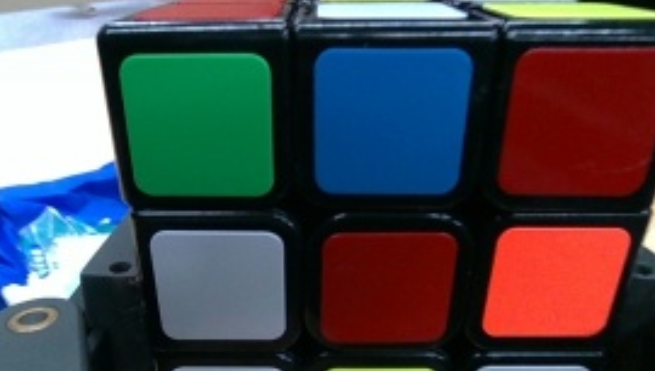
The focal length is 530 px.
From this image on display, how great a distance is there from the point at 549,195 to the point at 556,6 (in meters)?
0.02

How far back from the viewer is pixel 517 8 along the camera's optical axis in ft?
0.22

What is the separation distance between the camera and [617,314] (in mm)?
71

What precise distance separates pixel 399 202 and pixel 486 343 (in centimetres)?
2.4

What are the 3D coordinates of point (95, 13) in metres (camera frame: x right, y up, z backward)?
(-0.689, 0.511, -1.548)

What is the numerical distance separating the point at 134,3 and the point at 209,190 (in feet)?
5.73

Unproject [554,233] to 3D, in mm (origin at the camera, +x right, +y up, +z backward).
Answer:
(28, -6, -66)

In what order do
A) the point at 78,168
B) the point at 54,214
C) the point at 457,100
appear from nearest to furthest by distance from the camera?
the point at 457,100, the point at 54,214, the point at 78,168

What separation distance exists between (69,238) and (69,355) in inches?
6.93

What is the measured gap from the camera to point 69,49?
1.426 ft

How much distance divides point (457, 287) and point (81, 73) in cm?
40.4

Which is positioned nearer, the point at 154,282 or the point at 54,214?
the point at 154,282

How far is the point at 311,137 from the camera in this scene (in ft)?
0.20

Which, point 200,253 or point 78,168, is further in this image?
point 78,168

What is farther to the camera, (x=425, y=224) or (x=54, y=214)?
(x=54, y=214)

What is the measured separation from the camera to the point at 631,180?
0.06 meters

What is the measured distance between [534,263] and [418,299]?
0.050 feet

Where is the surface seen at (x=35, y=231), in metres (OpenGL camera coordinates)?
(-0.125, -0.020, -0.216)

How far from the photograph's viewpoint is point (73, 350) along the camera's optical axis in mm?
61

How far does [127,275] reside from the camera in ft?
0.23

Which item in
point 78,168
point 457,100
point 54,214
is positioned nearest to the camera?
point 457,100

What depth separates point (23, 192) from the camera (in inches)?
9.33

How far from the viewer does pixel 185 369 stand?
0.07 metres
